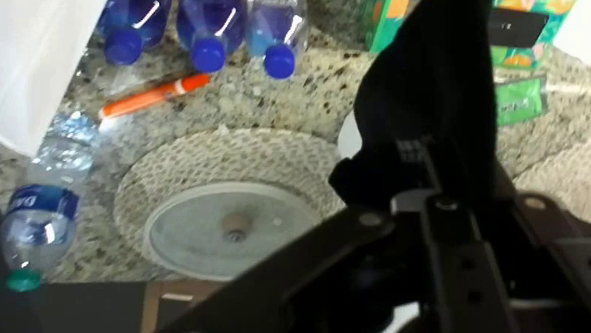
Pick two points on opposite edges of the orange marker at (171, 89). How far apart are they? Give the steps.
Physical size ≈ 13.0 cm
Endpoints: (99, 116), (210, 75)
Apparent size = sqrt((210 - 99)^2 + (116 - 75)^2) = 118 px
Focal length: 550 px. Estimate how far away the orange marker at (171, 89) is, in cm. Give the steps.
Depth = focal length * physical size / apparent size = 550 * 13.0 / 118 = 60.6 cm
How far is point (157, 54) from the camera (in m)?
0.57
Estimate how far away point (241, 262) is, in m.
0.84
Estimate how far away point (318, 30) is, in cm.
64.9
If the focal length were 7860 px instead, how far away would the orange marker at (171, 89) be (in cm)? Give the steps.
Depth = focal length * physical size / apparent size = 7860 * 13.0 / 118 = 865.9 cm
